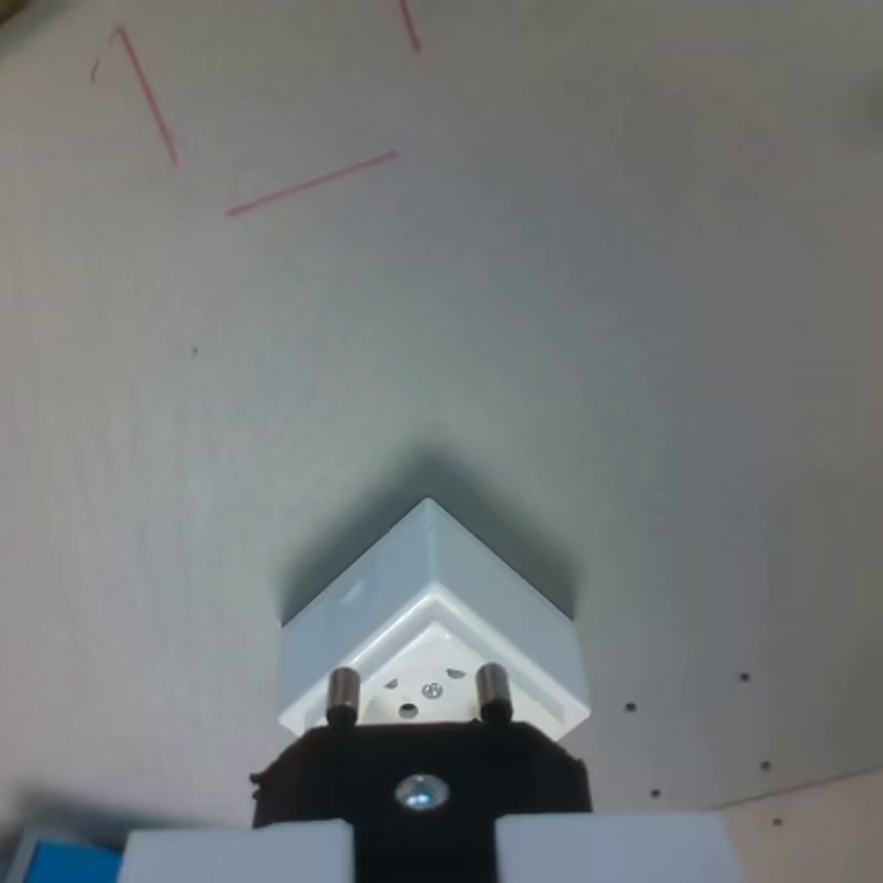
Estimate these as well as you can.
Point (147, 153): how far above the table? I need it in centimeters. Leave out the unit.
0.0

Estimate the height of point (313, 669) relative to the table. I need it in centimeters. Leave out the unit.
3.7

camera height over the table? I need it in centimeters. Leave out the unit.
31.6

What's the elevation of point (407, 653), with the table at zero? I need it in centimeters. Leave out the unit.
4.9

